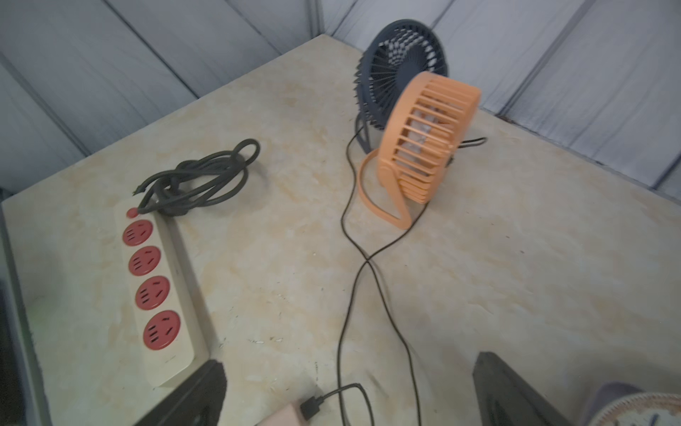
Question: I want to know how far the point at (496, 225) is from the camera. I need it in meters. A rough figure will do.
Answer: 0.32

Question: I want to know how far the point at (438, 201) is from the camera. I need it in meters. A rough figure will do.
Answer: 0.34

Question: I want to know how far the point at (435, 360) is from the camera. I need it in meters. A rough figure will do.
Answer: 0.25

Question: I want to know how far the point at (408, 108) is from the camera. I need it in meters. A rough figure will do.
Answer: 0.24

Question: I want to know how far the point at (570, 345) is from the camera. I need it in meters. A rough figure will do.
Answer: 0.25

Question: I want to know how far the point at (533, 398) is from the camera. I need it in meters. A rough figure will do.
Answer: 0.07

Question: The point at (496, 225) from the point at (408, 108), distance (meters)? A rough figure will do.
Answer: 0.19

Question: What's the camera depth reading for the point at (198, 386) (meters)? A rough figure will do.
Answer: 0.08

